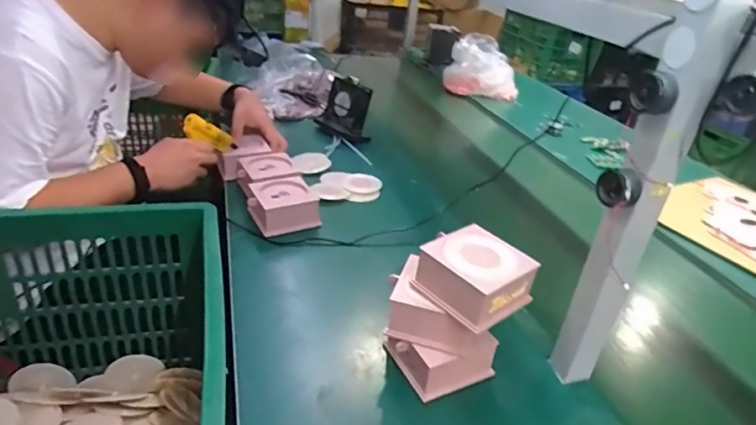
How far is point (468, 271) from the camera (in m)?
0.558
